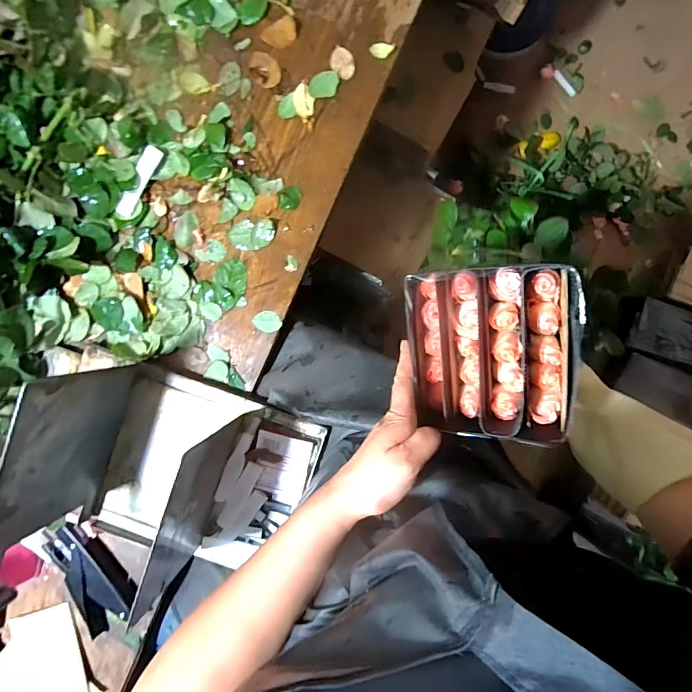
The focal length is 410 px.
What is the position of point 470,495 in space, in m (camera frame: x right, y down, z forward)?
(0.107, 0.128, 0.343)

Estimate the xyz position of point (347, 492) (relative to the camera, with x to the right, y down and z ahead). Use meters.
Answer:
(0.003, 0.121, 0.340)

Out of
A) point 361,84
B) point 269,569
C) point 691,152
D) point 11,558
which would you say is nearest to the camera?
point 269,569

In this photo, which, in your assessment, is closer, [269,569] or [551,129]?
[269,569]

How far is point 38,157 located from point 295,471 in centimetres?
49.0

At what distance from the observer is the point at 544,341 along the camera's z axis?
1.157 ft

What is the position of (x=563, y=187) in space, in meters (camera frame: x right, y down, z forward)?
(0.636, -0.458, 1.153)

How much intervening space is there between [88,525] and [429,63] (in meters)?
0.938

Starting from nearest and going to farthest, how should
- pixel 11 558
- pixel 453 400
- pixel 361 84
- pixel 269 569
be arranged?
pixel 269 569, pixel 453 400, pixel 361 84, pixel 11 558

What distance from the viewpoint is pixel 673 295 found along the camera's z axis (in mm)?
1117

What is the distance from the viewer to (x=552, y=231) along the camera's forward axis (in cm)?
52.1

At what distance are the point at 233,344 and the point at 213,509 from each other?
20.8 centimetres

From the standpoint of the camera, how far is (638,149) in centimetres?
116.1

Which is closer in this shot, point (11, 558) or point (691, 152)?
point (11, 558)

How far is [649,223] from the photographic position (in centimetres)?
111.0

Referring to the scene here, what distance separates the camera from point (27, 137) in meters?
0.503

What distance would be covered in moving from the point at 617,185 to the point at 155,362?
1233 millimetres

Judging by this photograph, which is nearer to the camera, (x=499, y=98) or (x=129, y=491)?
(x=129, y=491)

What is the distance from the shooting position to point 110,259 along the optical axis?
536 millimetres

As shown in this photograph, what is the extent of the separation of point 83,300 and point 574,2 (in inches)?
59.56

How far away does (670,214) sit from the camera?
1.071 meters

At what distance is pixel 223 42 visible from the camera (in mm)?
517

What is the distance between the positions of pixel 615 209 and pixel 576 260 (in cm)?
17.7
